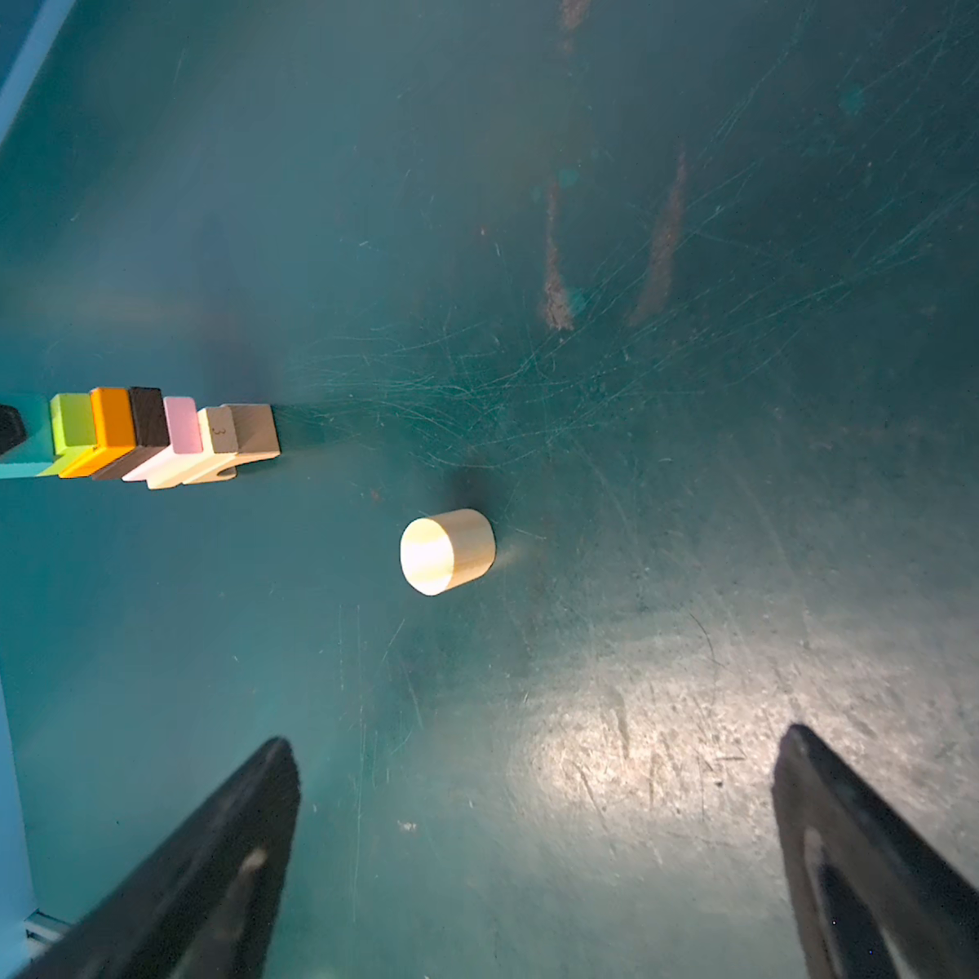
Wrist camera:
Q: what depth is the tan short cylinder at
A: About 22.6 cm.
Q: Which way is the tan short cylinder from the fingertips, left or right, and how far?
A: 2.8 cm to the left.
